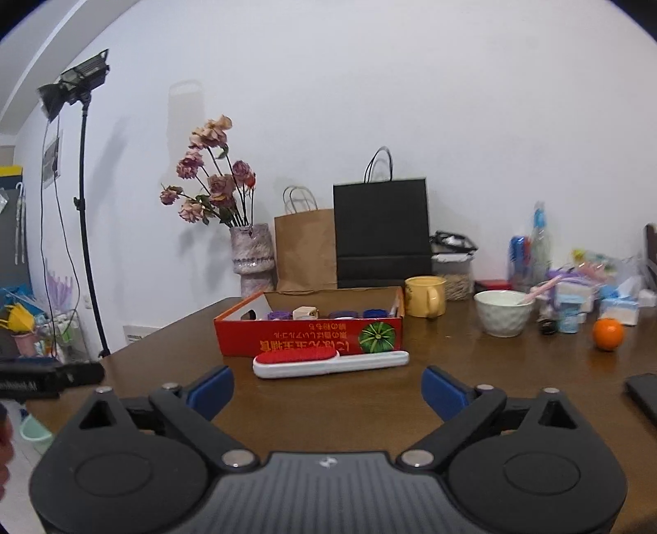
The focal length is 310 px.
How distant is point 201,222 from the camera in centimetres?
104.3

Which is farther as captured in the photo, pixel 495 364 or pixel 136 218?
pixel 136 218

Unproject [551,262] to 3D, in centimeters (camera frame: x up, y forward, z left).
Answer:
(10.3, 74.0, -66.8)

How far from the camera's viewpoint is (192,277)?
1114 mm

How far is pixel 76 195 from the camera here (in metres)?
1.252

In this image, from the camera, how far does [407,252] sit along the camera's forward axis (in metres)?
0.756

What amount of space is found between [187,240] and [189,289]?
0.648ft

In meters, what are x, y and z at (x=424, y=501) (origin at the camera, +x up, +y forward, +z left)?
(-0.036, 0.043, -0.017)

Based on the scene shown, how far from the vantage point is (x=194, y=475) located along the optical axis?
0.154 feet

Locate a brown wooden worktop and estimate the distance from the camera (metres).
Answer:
[472, 370], 0.404 metres

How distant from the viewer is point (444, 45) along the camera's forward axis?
65.9 centimetres

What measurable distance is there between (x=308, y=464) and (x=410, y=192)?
0.757 m

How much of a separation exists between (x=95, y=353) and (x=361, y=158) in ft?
6.177

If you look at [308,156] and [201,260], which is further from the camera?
[201,260]

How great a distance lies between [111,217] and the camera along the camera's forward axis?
1187mm

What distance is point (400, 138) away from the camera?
789 mm

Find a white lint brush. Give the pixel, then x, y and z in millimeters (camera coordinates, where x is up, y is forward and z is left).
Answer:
(329, 364), at (-98, 434, 1)

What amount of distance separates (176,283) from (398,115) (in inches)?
40.60

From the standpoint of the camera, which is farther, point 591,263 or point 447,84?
point 447,84

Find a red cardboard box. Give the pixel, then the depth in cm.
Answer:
(308, 335), 48.5 cm
